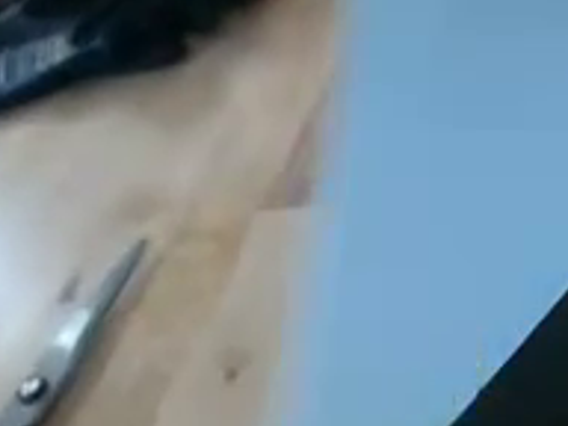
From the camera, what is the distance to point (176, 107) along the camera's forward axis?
20.65 inches

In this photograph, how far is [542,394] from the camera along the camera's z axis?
72 millimetres

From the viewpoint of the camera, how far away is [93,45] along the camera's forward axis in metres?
0.57

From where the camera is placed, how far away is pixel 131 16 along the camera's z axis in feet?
1.87

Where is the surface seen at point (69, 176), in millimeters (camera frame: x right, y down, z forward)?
(-99, -19, 505)

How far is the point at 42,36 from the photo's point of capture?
0.61 m

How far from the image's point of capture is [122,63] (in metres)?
0.57

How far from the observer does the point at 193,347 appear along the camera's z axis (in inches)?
14.49

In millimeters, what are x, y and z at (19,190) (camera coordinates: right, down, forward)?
(-123, -12, 511)

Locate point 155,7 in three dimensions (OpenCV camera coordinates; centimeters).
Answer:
(-6.9, -11.7, 56.9)

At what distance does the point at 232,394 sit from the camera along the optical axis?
34.1 cm

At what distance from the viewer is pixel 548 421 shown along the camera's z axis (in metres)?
0.07
